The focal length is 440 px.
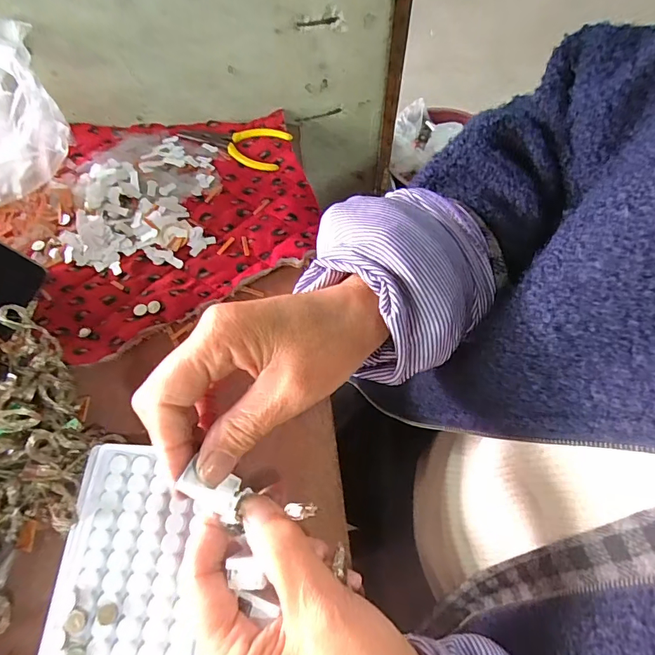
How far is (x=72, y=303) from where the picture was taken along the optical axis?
0.393 meters

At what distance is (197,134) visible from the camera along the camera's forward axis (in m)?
0.488

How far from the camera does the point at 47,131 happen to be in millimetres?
420

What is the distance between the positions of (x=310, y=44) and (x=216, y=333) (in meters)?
0.378

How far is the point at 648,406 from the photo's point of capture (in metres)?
0.199

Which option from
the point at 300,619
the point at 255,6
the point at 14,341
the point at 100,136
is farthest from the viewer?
the point at 100,136

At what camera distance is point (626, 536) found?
0.206 metres

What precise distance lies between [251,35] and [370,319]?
13.98 inches

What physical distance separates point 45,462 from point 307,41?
17.33 inches

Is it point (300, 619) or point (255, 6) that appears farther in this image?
point (255, 6)

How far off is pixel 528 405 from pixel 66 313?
376 mm

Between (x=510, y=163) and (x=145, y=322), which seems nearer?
(x=510, y=163)

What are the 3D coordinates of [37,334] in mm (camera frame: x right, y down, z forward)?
(-243, 6, 367)

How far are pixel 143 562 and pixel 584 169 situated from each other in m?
0.366

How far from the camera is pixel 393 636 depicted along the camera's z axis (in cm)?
19.0

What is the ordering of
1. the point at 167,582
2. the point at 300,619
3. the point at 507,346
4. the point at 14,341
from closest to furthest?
the point at 300,619, the point at 507,346, the point at 167,582, the point at 14,341

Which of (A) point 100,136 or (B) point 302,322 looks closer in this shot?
(B) point 302,322

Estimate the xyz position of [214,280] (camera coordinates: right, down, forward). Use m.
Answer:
(-0.104, -0.043, 0.400)

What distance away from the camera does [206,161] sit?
469 mm

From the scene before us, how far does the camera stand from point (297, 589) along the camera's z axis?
0.608ft

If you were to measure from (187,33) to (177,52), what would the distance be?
0.89 inches

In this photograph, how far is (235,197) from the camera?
1.460 feet

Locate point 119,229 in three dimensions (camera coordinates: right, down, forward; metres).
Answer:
(-0.203, -0.096, 0.427)
